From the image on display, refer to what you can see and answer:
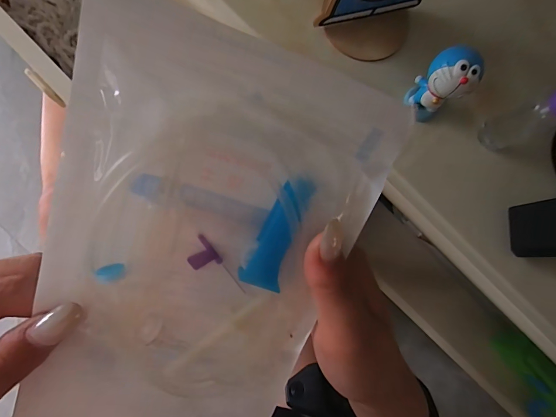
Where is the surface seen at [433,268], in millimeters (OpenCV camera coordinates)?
(314, 122, 666)

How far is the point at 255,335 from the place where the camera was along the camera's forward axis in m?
0.154

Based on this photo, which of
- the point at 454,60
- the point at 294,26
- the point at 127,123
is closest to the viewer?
the point at 127,123

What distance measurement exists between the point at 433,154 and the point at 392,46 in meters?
0.116

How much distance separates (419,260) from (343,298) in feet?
2.145

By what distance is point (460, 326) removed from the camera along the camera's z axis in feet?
2.119

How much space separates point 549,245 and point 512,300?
85 mm

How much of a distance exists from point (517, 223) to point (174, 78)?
320 mm

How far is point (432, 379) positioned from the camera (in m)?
0.779

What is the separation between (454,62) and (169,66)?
0.236m

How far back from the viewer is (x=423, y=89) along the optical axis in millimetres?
302

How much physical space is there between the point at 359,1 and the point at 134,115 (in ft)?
0.875

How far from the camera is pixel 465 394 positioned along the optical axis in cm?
74.2

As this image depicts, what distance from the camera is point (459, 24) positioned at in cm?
33.9

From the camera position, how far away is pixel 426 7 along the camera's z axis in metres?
0.339

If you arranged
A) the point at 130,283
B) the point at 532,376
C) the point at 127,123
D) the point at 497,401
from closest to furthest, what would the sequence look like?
the point at 127,123 < the point at 130,283 < the point at 532,376 < the point at 497,401

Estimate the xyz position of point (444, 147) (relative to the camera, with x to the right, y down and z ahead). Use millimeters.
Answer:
(165, -60, 328)

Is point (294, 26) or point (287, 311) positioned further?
point (294, 26)

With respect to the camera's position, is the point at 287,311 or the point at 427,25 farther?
the point at 427,25

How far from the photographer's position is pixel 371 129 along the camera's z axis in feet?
0.422

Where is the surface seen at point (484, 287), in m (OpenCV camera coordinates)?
(0.217, 0.083, 0.346)

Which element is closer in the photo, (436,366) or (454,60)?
(454,60)

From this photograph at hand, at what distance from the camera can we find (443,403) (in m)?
0.795
